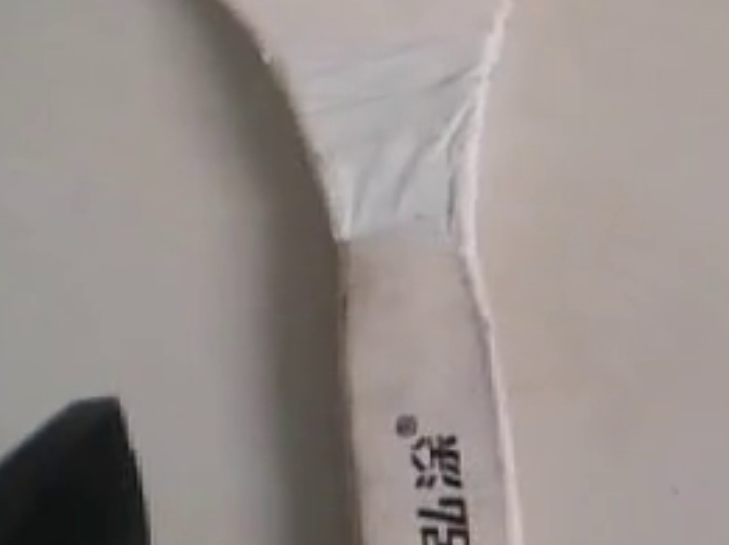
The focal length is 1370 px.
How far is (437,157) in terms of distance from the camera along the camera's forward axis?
0.208 meters

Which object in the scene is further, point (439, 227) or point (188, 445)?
point (188, 445)

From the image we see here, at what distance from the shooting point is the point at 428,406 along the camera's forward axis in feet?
0.707

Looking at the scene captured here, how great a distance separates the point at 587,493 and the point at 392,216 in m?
0.058

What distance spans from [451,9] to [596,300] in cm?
5.3

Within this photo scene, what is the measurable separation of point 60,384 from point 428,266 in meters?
0.064

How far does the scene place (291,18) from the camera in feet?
0.692

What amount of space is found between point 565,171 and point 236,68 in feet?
0.181

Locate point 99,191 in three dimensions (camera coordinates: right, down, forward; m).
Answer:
(-0.042, -0.013, 0.224)

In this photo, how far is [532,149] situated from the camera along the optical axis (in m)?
0.218

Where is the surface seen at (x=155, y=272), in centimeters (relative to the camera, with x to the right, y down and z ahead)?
(-3.3, 0.0, 22.6)

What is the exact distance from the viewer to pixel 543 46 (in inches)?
8.47

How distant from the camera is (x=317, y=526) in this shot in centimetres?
23.2

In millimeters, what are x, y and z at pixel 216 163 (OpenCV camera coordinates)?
(-24, -17, 222)

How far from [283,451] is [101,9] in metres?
0.076

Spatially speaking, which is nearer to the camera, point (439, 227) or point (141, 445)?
point (439, 227)

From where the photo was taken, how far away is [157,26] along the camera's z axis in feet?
0.716

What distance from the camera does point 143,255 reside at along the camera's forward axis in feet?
0.739

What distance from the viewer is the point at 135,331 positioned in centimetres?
22.8

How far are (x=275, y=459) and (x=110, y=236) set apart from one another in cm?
4.5
